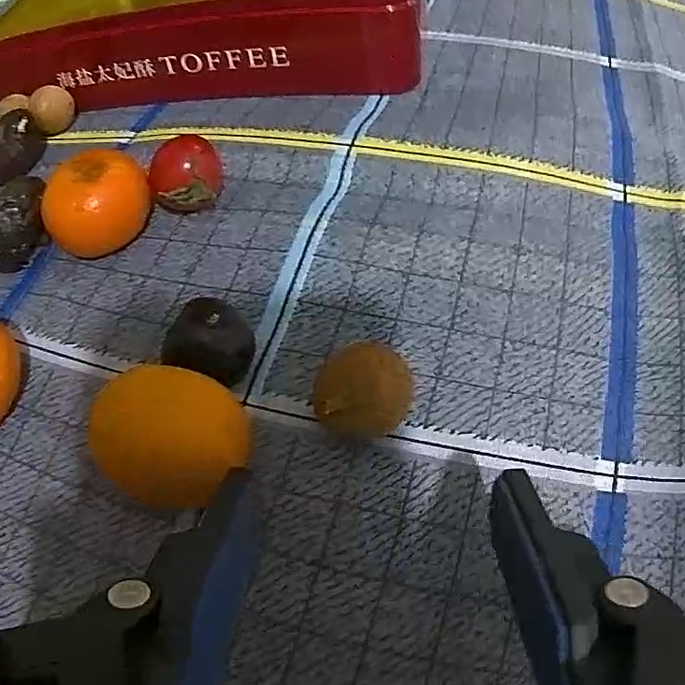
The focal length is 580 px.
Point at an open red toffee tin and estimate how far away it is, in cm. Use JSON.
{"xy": [211, 9], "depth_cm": 20.6}
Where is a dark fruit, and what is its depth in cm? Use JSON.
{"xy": [209, 342], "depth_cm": 15.0}
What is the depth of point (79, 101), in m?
0.246
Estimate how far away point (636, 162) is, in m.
0.209
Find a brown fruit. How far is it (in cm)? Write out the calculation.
Pixel: (360, 390)
Endpoints: (312, 383), (413, 397)
Apparent size = sqrt((413 - 312)^2 + (397 - 383)^2) = 102 px
True size: about 2.5 cm
Depth = focal length * true size / apparent size = 580 * 2.5 / 102 = 14.2 cm
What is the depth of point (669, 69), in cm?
25.2
